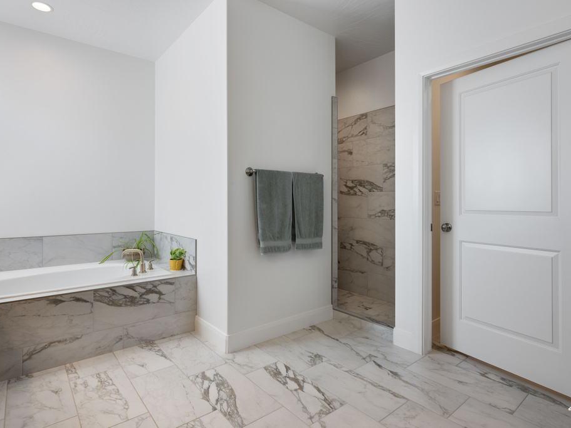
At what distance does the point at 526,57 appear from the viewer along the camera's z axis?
5.97ft

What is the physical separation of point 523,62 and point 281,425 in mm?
2294

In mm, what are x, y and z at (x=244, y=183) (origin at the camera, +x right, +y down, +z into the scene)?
(-300, -221, 2306)

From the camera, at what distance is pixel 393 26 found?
2721mm

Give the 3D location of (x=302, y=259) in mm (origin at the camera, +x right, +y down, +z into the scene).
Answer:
(138, 380, 2676)

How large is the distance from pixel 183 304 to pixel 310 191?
1372 millimetres

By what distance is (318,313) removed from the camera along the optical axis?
2.78 meters

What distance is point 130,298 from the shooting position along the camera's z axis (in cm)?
230

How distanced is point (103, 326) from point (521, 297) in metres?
2.64

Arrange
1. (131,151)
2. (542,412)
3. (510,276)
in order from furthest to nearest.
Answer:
(131,151), (510,276), (542,412)

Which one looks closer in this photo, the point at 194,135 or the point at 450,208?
the point at 450,208

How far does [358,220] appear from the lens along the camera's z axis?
3571 mm

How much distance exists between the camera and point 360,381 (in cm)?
187

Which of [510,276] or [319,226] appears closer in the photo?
[510,276]

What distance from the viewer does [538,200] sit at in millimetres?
1788

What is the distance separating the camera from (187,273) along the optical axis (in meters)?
2.64

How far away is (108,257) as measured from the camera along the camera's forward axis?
3.00 meters

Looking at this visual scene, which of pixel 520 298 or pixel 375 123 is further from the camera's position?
pixel 375 123

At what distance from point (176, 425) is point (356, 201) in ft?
8.88

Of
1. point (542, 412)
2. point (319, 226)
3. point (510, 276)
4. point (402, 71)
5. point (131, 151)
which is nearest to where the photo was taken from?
point (542, 412)

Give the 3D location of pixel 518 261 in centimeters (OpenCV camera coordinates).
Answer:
(132, 27, 187)

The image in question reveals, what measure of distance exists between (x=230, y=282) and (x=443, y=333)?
1.52 meters

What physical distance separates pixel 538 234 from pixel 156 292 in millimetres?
2492
